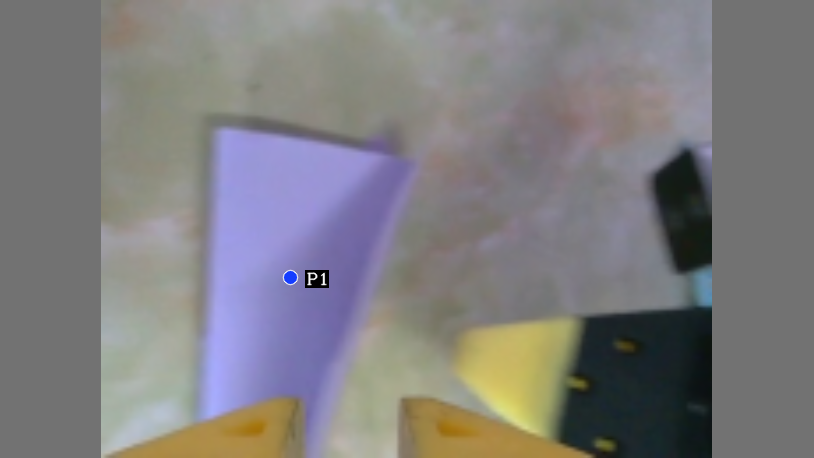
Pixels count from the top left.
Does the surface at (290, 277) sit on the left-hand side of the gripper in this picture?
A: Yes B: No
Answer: A
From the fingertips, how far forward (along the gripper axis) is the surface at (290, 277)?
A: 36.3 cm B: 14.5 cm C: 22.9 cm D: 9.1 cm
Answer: D
